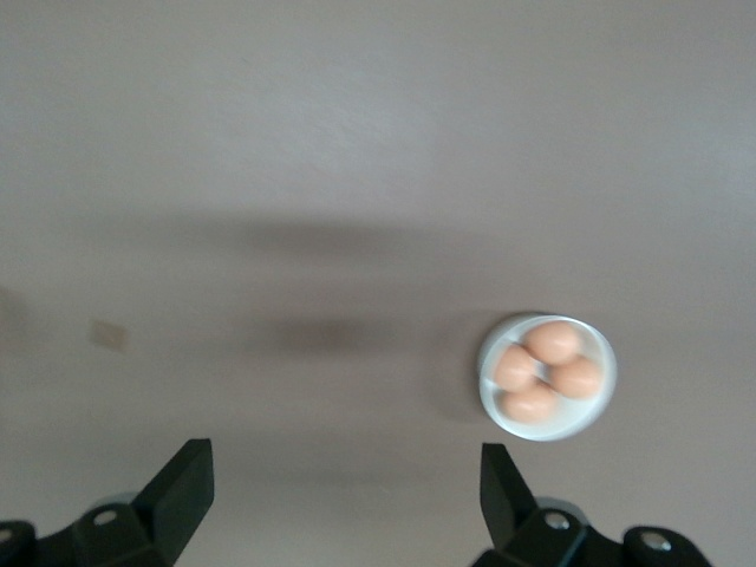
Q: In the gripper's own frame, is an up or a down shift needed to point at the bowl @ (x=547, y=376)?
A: It's down.
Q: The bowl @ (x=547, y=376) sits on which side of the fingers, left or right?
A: right
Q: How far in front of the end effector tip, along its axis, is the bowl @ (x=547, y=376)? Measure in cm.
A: That'd be 26.0 centimetres.
